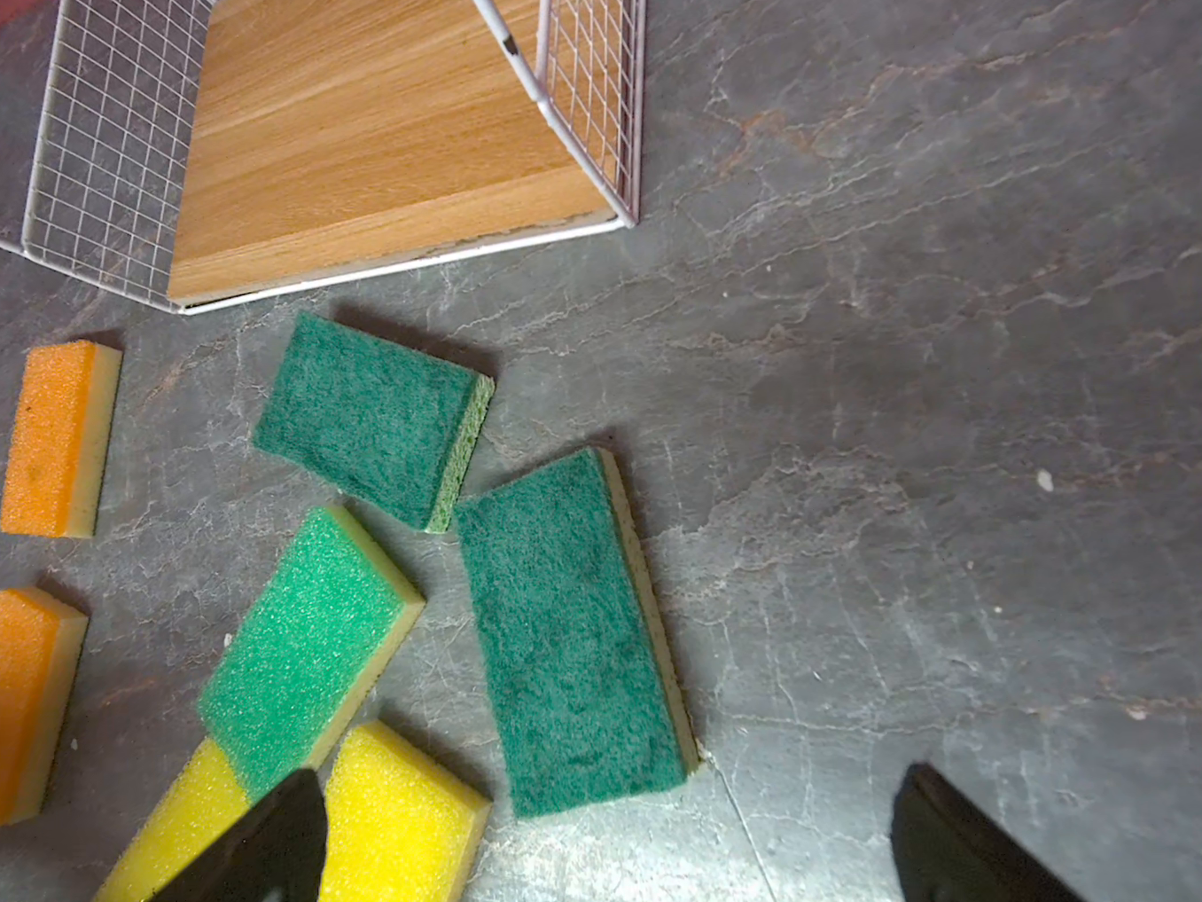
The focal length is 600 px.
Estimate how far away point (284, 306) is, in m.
0.338
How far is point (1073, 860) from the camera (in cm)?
17.1
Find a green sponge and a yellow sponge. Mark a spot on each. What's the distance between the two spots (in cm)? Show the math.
Green sponge: pixel (589, 716), depth ≈ 21.3 cm
Yellow sponge: pixel (407, 819), depth ≈ 23.8 cm
Gap across the image ≈ 8.8 cm
Depth gap = 23.8 − 21.3 = 2.5 cm
Distance = √(gap across the image² + depth gap²) = √(8.8² + 2.5²) = 9.1 cm
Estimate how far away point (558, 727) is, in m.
0.217
